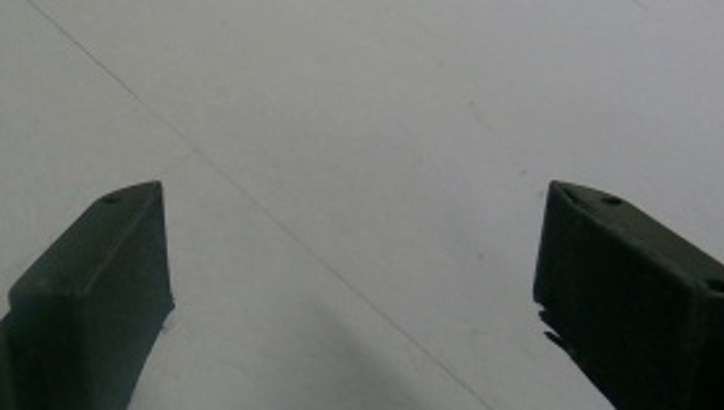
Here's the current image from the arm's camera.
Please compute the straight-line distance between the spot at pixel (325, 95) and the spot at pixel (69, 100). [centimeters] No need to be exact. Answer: Roughly 8 centimeters.
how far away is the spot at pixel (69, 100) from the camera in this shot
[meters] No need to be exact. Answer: It's 0.16 meters away.
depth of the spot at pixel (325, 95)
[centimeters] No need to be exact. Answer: Depth: 19 centimeters.
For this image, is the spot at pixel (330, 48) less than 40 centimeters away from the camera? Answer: yep
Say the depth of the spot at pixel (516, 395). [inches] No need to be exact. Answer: Depth: 6 inches.
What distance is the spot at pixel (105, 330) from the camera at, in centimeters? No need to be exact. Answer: The camera is 7 centimeters from the spot at pixel (105, 330).
